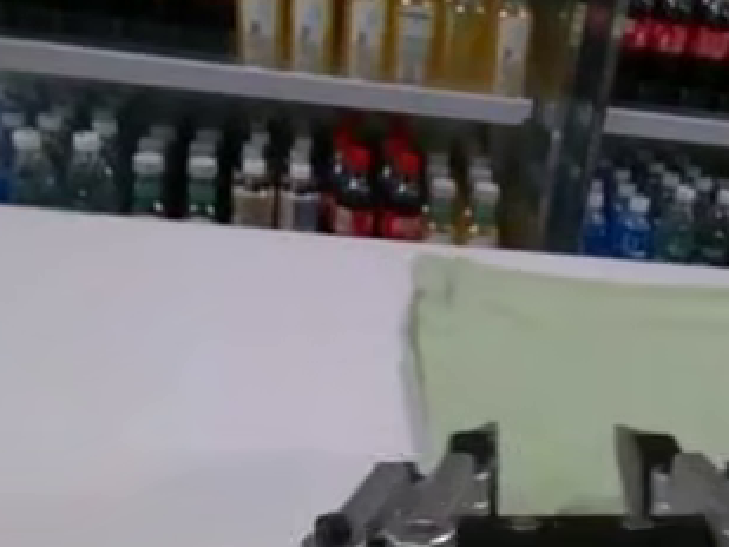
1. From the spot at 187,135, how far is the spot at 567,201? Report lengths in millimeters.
About 623 millimeters
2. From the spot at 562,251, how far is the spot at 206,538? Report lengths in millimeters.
About 1003 millimeters
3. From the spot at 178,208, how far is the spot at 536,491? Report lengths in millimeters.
About 1025 millimeters
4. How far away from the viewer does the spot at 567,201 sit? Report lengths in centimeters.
About 114.7 centimeters
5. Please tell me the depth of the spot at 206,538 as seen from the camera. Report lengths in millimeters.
About 272 millimeters
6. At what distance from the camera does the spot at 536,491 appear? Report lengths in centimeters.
About 29.6 centimeters
